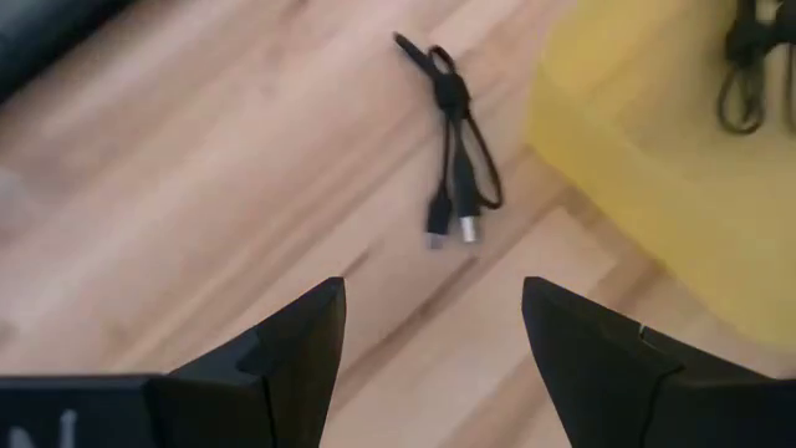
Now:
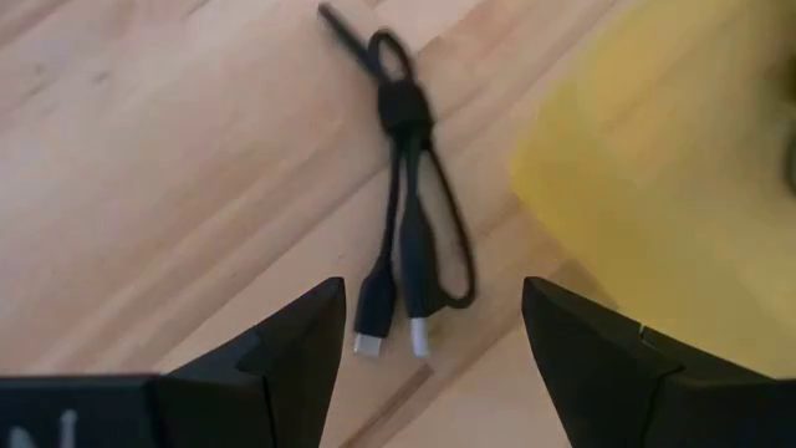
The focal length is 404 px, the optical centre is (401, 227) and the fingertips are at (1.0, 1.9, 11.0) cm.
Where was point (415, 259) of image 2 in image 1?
[462, 181]
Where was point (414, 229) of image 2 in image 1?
[461, 166]
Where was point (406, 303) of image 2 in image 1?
[458, 211]
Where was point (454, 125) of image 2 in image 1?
[484, 100]
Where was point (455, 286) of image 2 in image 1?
[490, 196]
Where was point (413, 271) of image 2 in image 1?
[461, 188]
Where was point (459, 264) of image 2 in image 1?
[491, 183]
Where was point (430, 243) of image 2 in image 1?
[472, 173]
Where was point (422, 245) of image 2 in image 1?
[467, 176]
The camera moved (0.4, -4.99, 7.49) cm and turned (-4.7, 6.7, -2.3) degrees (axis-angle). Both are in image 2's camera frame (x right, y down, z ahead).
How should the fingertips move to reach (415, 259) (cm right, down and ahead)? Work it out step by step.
Match in image 1: (462, 181)
Lens distortion: small
Without the rotation = (462, 181) rotated by (4.7, -6.7, 2.3) degrees = (417, 149)
Parallax in y = 149 − 259 = -110 px
Pixels from centre = 149 − 227 = -78 px
Depth = (focal length × move down − pixels from centre × move ahead) / parallax = (404 × (-4.99) − (-78) × 7.49) / (-110) = (-2015.96 − (-584.22)) / (-110) = -1431.74 / (-110) = 13.0 cm
Right of the camera = (x − centre x) × depth / focal length = (415 − 401) × 13.0 / 404 = 0.5 cm
Down from the camera = (y − centre y) × depth / focal length = (259 − 227) × 13.0 / 404 = 1.0 cm
From the fingertips = (right, down, depth) − fingertips = (0.5, 1.0, 13.0) − (1.0, 1.9, 11.0) = (-0.5, -0.9, 2.0) cm
Between the fingers? no
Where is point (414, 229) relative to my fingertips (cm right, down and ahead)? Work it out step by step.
Match in image 1: (461, 166)
Lens distortion: small
Without the rotation = (461, 166) rotated by (4.7, -6.7, 2.3) degrees = (417, 134)
Parallax in y = 134 − 229 = -95 px
Pixels from centre = 134 − 227 = -93 px
Depth = (focal length × move down − pixels from centre × move ahead) / parallax = (404 × (-4.99) − (-93) × 7.49) / (-95) = (-2015.96 − (-696.57)) / (-95) = -1319.39 / (-95) = 13.9 cm
Right of the camera = (x − centre x) × depth / focal length = (414 − 401) × 13.9 / 404 = 0.4 cm
Down from the camera = (y − centre y) × depth / focal length = (229 − 227) × 13.9 / 404 = 0.1 cm
From the fingertips = (right, down, depth) − fingertips = (0.4, 0.1, 13.9) − (1.0, 1.9, 11.0) = (-0.6, -1.8, 2.9) cm
Between the fingers? no
